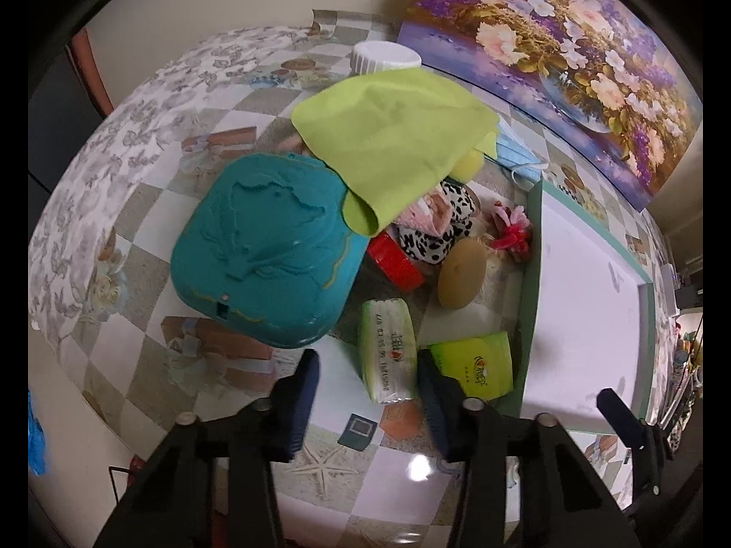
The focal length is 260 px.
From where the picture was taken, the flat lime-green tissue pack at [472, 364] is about 152 mm away.
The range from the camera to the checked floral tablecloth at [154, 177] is 185 mm.
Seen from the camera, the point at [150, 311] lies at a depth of 155 mm.
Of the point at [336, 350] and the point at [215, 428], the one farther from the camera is the point at [336, 350].
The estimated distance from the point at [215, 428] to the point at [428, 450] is 148 mm.
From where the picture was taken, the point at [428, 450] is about 155 mm away.
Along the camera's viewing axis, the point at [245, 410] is 73 mm out.
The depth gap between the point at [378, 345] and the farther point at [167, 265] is 55 mm.
